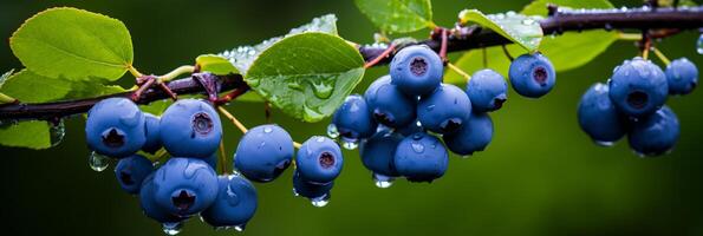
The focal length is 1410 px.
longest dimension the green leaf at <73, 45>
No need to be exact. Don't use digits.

One inch

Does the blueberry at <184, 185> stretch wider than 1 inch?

No

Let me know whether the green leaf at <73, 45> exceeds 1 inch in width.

No

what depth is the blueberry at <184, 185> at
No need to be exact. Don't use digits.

Eleven inches

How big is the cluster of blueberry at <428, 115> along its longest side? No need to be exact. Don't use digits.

Two inches

